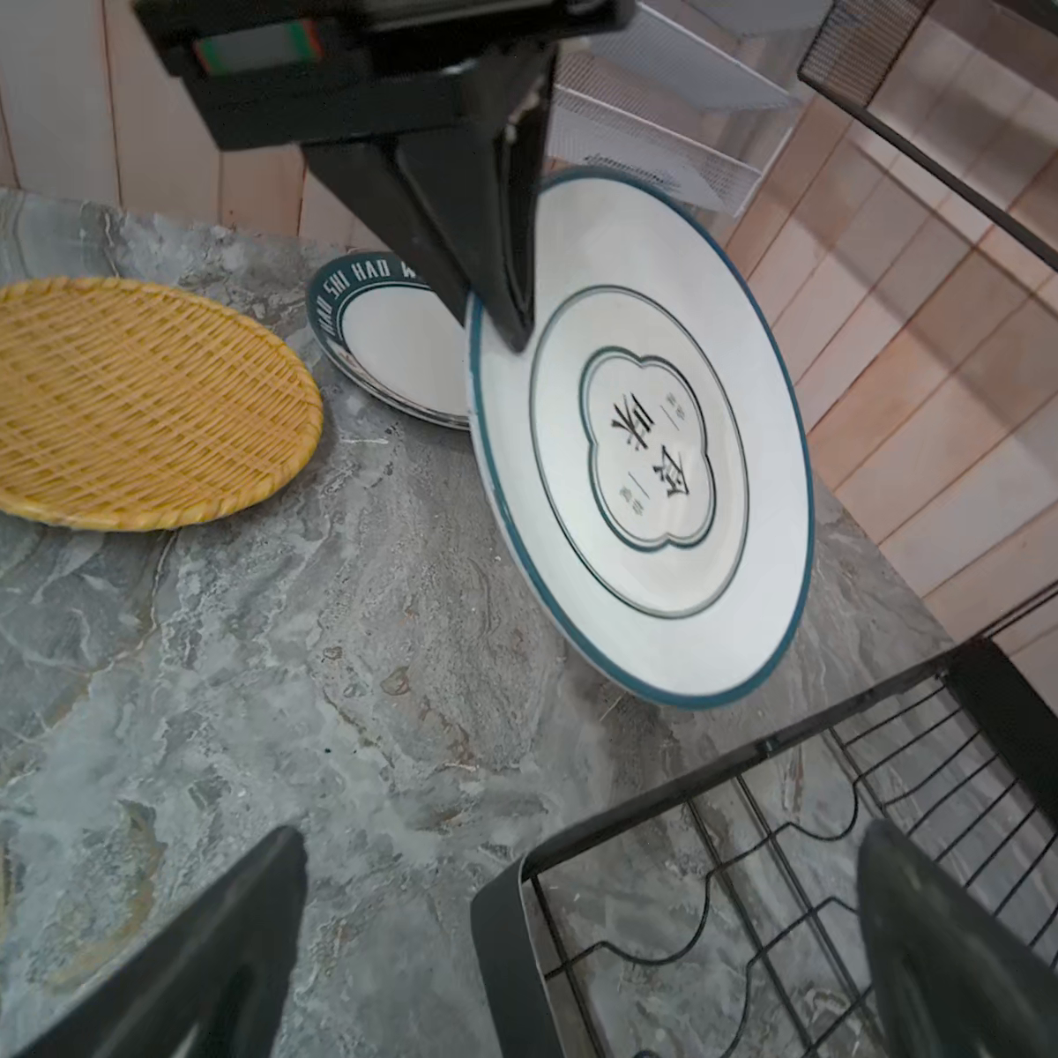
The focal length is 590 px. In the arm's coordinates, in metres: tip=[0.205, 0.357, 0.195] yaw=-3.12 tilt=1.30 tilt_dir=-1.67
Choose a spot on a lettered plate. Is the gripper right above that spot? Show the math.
Lettered plate: pixel (641, 450)
Where the gripper would land: (364, 1038)
Error right in the picture ≈ 0.047 m
Error up in the picture ≈ 0.163 m
Picture right, in the arm's axes = (cos(yaw), sin(yaw)) = (cos(-3.12), sin(-3.12)) = (-1.000, -0.022)
Picture up, in the arm's axes = (-sin(yaw), cos(yaw)) = (0.022, -1.000)
Move = error right * picture right + error up * picture up = 0.047 * (-1.000, -0.022) + 0.163 * (0.022, -1.000) = (-0.043, -0.164) m
Target = tip + move = (0.205, 0.357) + (-0.043, -0.164) = (0.162, 0.193) m
Length of the move = sqrt((-0.043)^2 + (-0.164)^2) = 0.170 m
Lined up (within 0.02 m)? 0.170 >= 0.02, so no
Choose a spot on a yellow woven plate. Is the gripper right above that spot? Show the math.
Yellow woven plate: pixel (94, 402)
Where the gripper would land: (364, 1038)
Error right in the picture ≈ -0.200 m
Error up in the picture ≈ 0.235 m
Picture right, in the arm's axes = (cos(yaw), sin(yaw)) = (cos(-3.12), sin(-3.12)) = (-1.000, -0.022)
Picture up, in the arm's axes = (-sin(yaw), cos(yaw)) = (0.022, -1.000)
Move = error right * picture right + error up * picture up = -0.200 * (-1.000, -0.022) + 0.235 * (0.022, -1.000) = (0.205, -0.231) m
Target = tip + move = (0.205, 0.357) + (0.205, -0.231) = (0.410, 0.126) m
Length of the move = sqrt(0.205^2 + (-0.231)^2) = 0.309 m
Lined up (within 0.02 m)? 0.309 >= 0.02, so no
